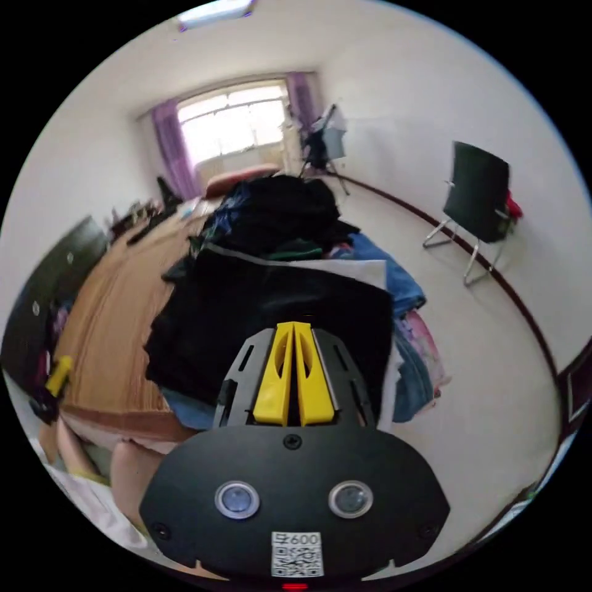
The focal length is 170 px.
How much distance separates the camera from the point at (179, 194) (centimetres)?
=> Close to 314 centimetres.
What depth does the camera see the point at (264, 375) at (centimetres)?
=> About 7 centimetres from the camera.
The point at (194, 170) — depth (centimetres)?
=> The camera is 295 centimetres from the point at (194, 170).
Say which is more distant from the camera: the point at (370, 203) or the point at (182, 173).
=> The point at (182, 173) is the farther one.
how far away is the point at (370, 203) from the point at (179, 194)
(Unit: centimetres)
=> About 412 centimetres, straight-line.
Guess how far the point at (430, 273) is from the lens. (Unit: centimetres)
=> It's roughly 114 centimetres from the lens.
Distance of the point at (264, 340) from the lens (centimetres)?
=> The point at (264, 340) sits about 9 centimetres away.
